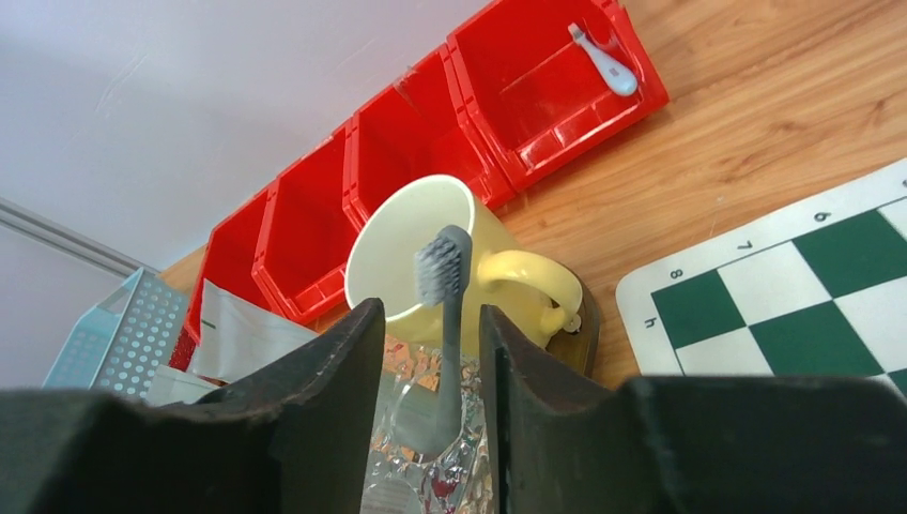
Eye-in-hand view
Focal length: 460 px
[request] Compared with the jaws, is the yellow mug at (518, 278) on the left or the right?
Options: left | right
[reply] right
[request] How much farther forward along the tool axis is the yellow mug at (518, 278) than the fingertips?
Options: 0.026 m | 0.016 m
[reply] 0.026 m
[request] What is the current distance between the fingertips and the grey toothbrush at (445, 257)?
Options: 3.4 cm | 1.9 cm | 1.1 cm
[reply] 3.4 cm
